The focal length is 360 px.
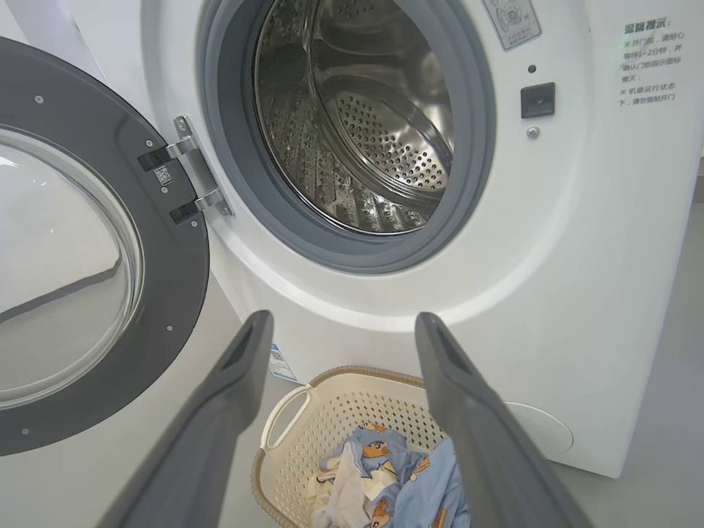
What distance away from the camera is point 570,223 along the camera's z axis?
0.301m

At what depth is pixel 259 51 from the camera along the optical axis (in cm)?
46.5

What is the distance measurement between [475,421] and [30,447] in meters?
0.599

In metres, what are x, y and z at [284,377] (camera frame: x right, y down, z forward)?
(-0.147, 0.238, 0.742)

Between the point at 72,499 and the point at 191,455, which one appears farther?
the point at 72,499

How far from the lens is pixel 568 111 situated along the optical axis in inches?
10.89

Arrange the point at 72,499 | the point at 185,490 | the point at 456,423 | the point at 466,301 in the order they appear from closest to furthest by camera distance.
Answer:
the point at 185,490, the point at 456,423, the point at 466,301, the point at 72,499

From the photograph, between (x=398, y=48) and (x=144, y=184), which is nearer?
(x=144, y=184)

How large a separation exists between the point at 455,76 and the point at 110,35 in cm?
41.2

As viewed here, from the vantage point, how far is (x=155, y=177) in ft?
1.500

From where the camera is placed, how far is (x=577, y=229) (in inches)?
11.84

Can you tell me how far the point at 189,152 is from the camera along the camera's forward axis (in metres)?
0.487

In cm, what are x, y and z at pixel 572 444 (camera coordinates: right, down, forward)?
(27.2, 22.3, 44.0)

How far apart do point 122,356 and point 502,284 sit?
48.3cm

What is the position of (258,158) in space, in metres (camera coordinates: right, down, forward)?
(-0.135, -0.151, 0.519)

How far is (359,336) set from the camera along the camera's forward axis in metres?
0.520

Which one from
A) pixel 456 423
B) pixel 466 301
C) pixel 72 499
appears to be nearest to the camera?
pixel 456 423

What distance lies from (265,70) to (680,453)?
0.765 metres

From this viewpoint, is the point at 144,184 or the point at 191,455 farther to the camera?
the point at 144,184

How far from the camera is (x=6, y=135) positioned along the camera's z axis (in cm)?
35.3

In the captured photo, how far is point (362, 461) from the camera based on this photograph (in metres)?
0.472

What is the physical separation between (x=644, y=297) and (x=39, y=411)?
67.0 cm

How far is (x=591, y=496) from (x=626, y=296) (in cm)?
32.1
